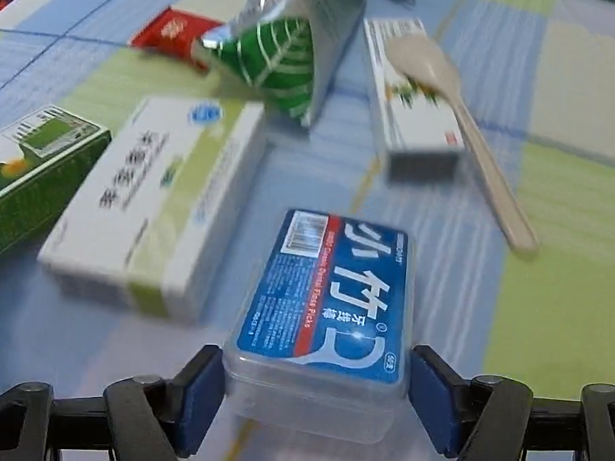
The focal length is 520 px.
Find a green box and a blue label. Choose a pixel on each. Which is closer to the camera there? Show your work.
Green box: at (1, 177), depth: about 20.5 cm
Blue label: at (329, 301), depth: about 14.3 cm
Compare the depths: 14.3 < 20.5
Closer to the camera: blue label
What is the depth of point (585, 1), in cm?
40.6
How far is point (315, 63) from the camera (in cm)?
29.3
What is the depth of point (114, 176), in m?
0.228
